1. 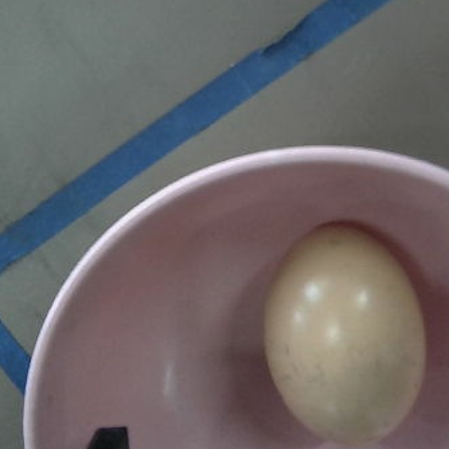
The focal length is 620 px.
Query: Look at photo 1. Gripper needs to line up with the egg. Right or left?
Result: right
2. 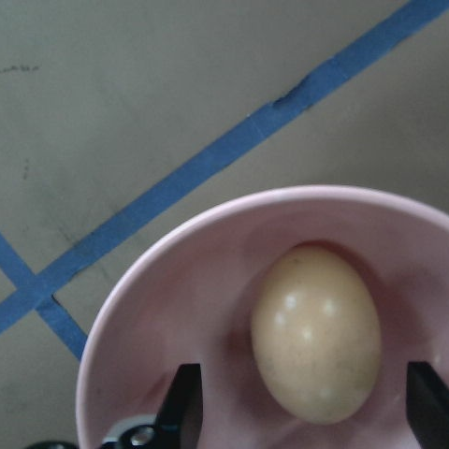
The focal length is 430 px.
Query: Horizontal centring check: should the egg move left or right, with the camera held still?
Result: left
